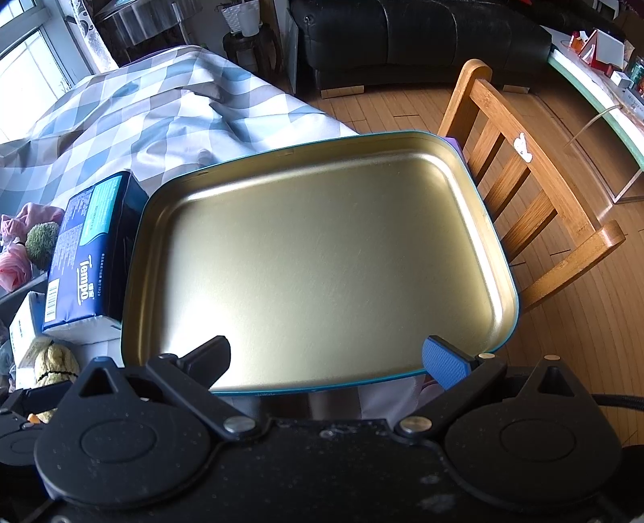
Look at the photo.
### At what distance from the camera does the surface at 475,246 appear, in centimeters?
23.1 cm or so.

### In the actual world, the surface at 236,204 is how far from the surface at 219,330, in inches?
I get 4.8 in.

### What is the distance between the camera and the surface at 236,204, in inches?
Roughly 10.8 in.

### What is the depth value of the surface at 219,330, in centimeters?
I'd say 22.5 cm.

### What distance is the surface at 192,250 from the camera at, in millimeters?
Maybe 259 mm.

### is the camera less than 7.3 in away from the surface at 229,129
no

